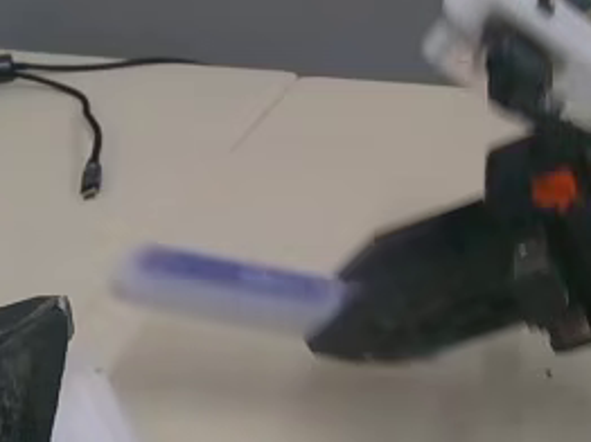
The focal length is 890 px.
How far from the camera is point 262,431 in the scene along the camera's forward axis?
31.5cm

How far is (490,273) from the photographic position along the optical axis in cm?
26.1

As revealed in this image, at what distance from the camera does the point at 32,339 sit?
89 millimetres

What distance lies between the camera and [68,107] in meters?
0.62

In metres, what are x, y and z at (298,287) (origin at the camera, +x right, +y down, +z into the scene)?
(0.001, 0.021, 0.286)

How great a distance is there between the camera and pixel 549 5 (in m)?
0.24

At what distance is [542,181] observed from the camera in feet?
0.79

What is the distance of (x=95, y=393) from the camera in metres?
0.21

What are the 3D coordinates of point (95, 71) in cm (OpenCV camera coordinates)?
(-15.3, -11.4, 69.0)

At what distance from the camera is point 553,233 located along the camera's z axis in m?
0.25

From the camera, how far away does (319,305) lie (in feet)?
0.93
